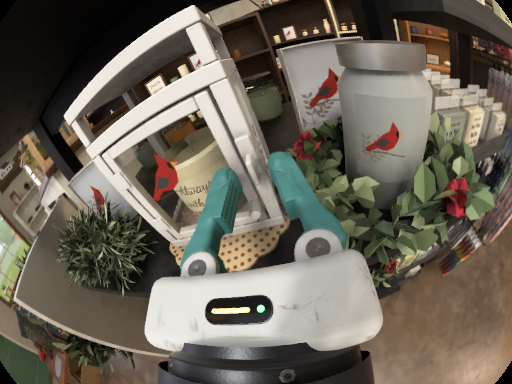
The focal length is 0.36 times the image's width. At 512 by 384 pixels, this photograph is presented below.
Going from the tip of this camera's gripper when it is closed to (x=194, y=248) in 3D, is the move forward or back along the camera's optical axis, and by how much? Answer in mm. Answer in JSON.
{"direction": "back", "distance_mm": 40}

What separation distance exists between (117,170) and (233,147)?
0.103 meters

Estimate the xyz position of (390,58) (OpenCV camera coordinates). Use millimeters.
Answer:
(77, -76, 66)

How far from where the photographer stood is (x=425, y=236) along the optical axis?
3.02 inches

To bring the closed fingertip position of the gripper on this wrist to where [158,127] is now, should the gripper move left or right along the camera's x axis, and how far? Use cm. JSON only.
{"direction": "left", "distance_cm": 6.4}

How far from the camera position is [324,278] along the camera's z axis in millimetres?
41

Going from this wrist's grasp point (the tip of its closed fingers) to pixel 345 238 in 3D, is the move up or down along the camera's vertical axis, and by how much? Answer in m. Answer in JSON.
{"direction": "down", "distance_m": 0.030}

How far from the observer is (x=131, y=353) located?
0.807ft

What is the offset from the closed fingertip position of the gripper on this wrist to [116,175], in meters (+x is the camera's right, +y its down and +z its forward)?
(-0.118, -0.002, 0.004)

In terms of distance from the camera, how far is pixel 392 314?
0.689 meters

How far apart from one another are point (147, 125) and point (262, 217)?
124mm

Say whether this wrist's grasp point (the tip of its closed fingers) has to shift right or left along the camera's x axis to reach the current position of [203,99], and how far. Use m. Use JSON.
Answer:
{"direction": "left", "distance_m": 0.030}

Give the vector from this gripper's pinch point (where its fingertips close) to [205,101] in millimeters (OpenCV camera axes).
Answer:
(-29, -42, -24)

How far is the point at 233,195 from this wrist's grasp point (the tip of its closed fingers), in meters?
0.022

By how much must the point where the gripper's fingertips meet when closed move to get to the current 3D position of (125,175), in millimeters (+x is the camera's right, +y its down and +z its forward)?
(-111, -2, 8)

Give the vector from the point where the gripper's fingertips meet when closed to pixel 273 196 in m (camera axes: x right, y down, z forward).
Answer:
(0.016, 0.016, 0.031)

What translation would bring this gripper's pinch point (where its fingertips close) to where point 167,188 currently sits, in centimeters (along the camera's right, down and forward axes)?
(-7.4, 0.9, 2.3)

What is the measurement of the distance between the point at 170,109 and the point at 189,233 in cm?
12.9

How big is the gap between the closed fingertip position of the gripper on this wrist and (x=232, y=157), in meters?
0.020

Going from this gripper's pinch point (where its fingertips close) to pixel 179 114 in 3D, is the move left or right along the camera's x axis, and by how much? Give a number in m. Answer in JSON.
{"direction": "left", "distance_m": 0.047}
